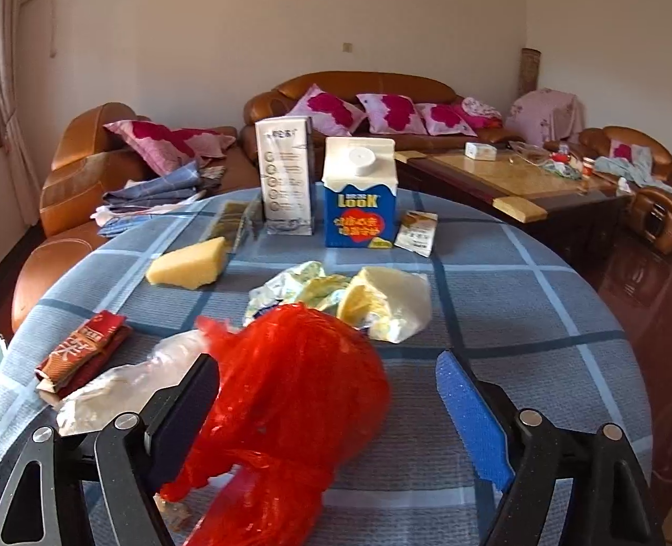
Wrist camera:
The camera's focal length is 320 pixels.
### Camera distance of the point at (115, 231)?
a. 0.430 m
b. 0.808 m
b

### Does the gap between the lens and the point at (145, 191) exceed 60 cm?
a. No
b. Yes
b

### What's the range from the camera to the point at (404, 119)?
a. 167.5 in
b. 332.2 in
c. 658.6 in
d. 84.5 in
d

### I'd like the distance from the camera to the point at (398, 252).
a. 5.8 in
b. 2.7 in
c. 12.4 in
c

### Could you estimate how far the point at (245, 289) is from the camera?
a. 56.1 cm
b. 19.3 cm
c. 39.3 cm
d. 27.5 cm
d

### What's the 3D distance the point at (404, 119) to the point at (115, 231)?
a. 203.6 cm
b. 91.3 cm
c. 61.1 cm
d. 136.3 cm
a

